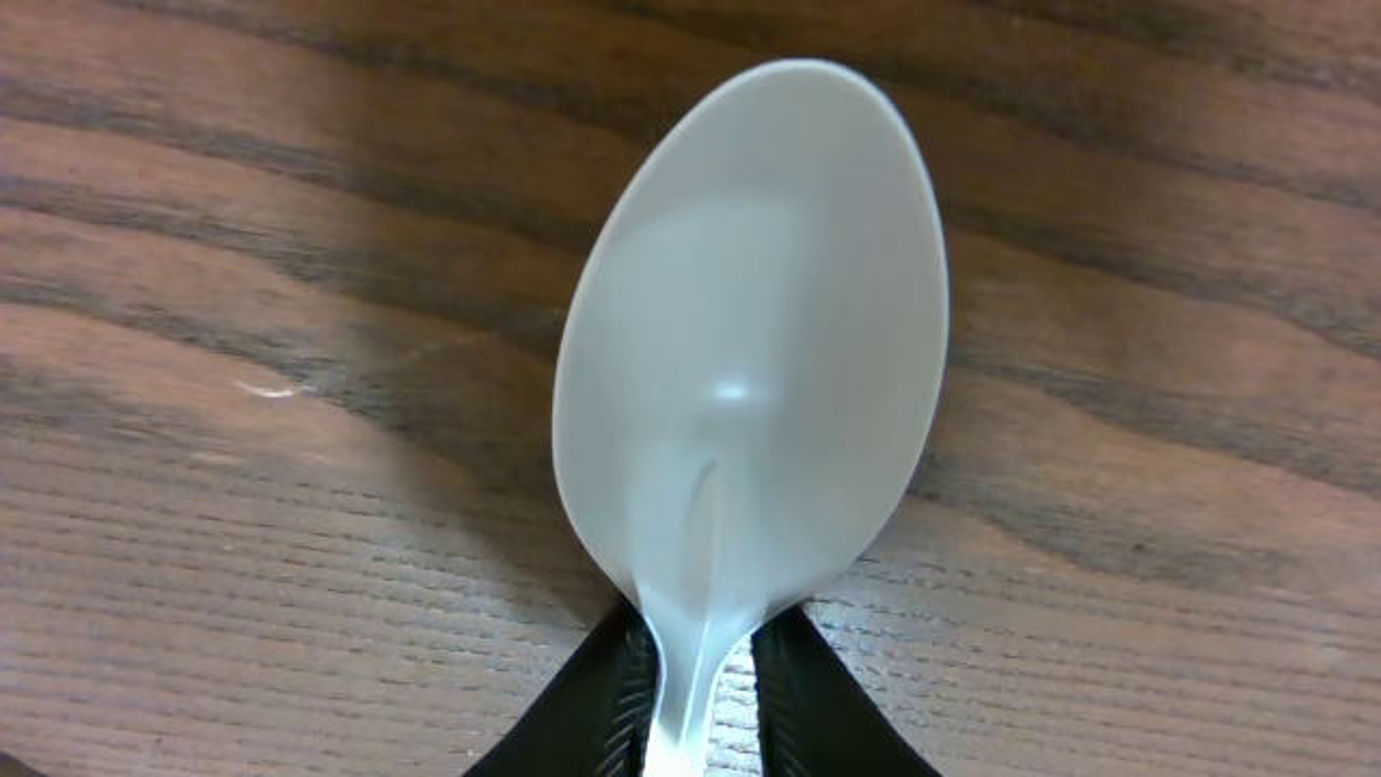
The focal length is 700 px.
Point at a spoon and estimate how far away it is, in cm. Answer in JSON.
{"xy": [749, 365], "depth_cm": 7.1}
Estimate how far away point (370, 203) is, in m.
0.073
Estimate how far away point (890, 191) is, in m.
0.070
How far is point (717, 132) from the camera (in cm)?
6.5
